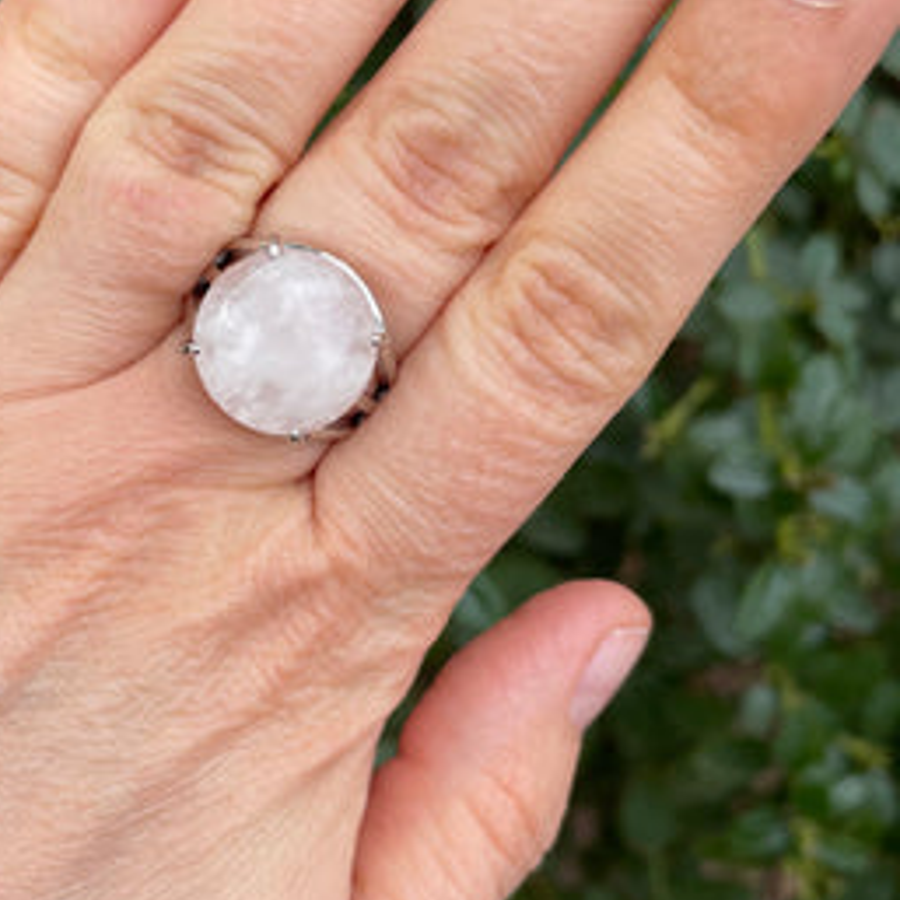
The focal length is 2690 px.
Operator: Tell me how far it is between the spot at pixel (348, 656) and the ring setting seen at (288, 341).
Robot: 36mm
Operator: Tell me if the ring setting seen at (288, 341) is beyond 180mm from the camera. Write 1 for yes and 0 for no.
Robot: 1
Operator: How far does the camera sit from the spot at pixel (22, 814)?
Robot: 263mm
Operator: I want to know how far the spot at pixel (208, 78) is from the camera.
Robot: 256mm
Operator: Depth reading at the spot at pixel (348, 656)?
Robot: 265mm
